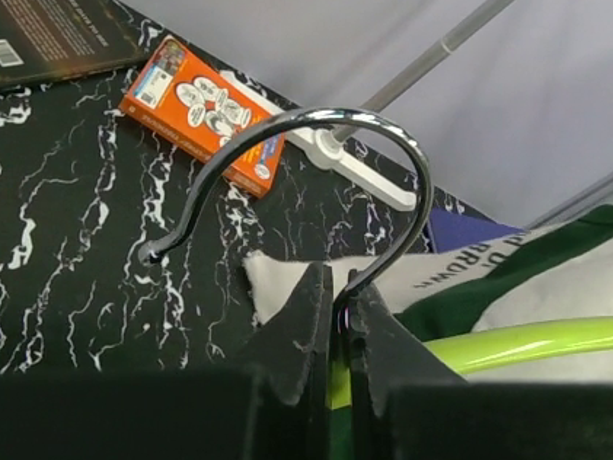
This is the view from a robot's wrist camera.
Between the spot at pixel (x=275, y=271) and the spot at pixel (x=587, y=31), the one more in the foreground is the spot at pixel (x=275, y=271).
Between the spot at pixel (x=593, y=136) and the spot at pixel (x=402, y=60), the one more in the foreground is the spot at pixel (x=402, y=60).
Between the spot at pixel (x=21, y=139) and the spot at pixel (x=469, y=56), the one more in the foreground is the spot at pixel (x=21, y=139).
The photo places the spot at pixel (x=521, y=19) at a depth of 78 centimetres.
